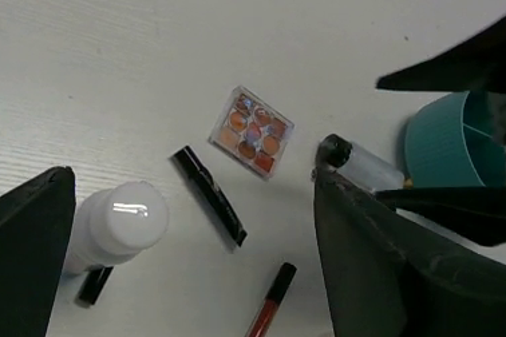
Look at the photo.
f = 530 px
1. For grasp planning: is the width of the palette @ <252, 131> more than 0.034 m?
Yep.
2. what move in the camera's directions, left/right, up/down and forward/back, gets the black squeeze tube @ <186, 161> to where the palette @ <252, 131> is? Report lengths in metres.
Right: 0.061 m, up: 0.024 m, forward: 0.052 m.
